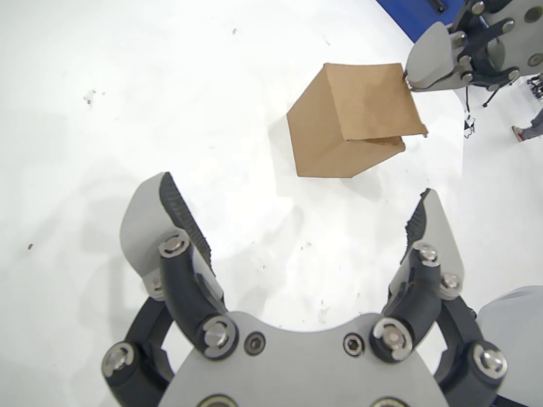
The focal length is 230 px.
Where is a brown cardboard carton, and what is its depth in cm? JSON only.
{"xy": [349, 120], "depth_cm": 19.3}
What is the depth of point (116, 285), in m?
0.147
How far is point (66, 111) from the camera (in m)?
0.163
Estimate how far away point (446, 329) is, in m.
0.074
